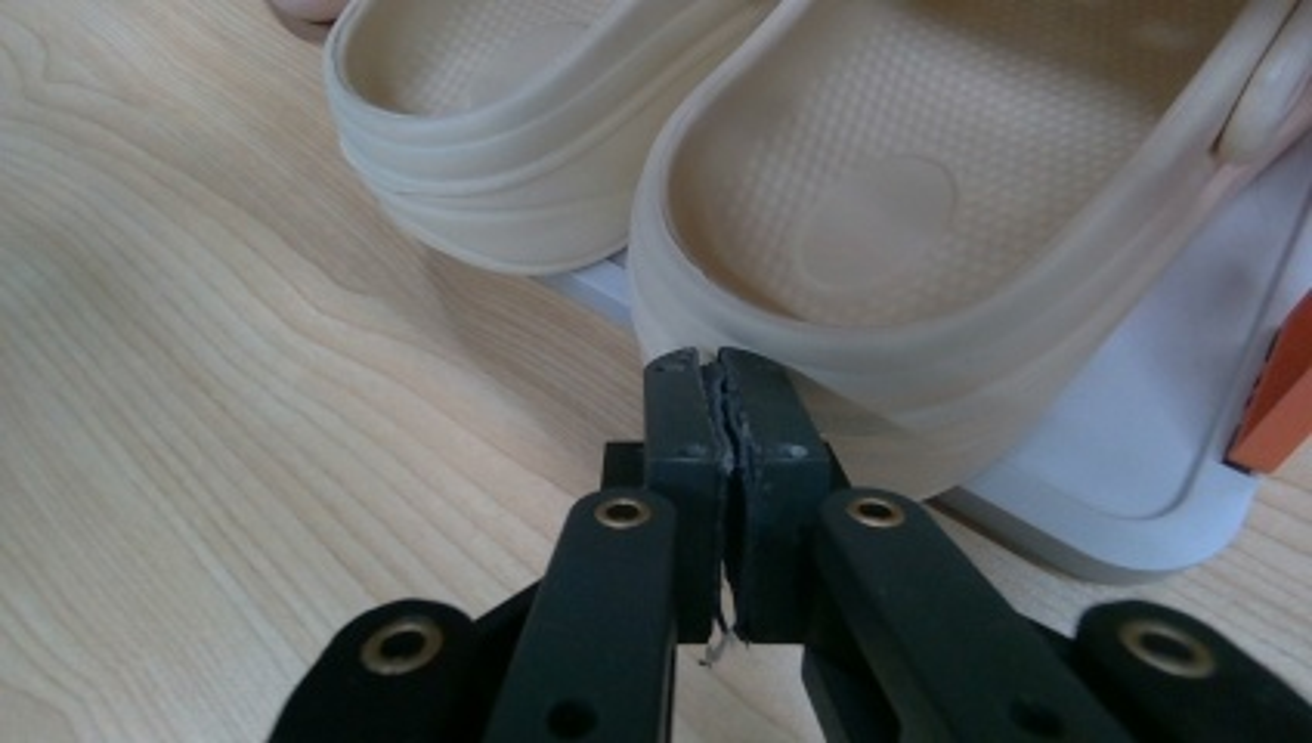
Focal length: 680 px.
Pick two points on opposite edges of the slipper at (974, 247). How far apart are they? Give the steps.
Actual size ≈ 9.5 cm
Edges: (632, 247), (1177, 247)
Apparent size = 1177 - 632 = 545 px
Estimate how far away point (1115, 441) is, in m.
0.14
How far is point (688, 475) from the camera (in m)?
0.08
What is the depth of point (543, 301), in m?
0.19
